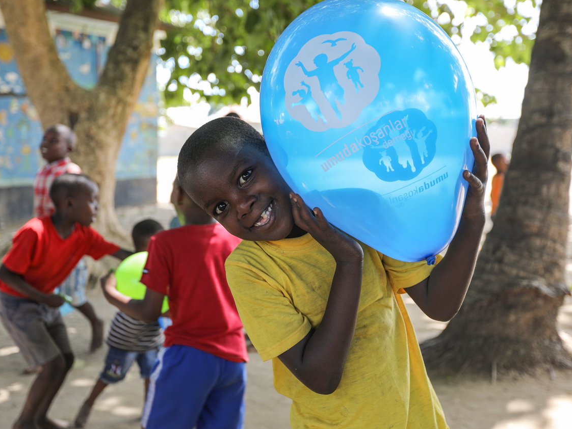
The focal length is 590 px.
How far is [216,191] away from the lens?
129 centimetres

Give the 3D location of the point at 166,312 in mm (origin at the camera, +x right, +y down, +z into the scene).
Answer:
(-501, 411, 2501)

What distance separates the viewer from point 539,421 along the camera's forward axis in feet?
9.76

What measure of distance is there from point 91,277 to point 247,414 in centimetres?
306

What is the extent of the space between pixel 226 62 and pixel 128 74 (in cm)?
102

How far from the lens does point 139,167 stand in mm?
11298

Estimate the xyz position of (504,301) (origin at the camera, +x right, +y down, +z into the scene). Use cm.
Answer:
(127, 50, 343)

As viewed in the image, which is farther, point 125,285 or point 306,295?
point 125,285

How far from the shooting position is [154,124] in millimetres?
11380

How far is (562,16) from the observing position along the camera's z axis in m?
3.36

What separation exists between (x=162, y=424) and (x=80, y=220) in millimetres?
1293

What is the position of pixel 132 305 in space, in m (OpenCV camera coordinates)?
(-0.58, 0.35, 2.27)

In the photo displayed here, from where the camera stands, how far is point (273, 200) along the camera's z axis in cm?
129

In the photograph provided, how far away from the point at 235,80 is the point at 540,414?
4815mm

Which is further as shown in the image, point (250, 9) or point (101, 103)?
point (101, 103)

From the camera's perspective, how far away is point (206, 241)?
2.28 metres

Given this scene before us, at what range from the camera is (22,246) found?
284 cm

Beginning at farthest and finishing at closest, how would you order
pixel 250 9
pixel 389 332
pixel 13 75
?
pixel 13 75, pixel 250 9, pixel 389 332

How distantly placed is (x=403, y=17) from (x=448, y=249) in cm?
52

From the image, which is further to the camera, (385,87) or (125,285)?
(125,285)

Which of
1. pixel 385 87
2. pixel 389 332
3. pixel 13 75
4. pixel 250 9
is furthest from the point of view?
pixel 13 75

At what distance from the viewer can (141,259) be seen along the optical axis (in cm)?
250

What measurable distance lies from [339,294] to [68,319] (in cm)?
434
